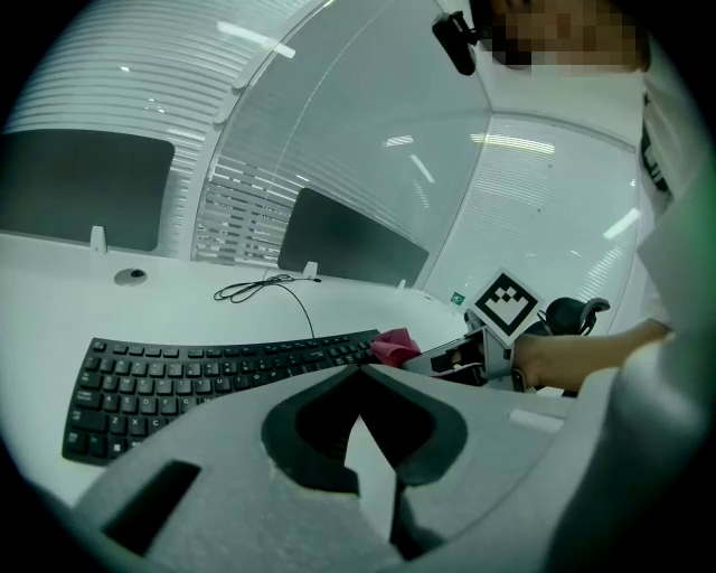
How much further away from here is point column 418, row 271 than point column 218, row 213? about 664 millimetres
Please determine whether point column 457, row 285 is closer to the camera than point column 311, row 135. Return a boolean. false
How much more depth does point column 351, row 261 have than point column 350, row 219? about 90 millimetres
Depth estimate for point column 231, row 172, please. about 304 millimetres
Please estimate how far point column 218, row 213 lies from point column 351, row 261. about 440 millimetres
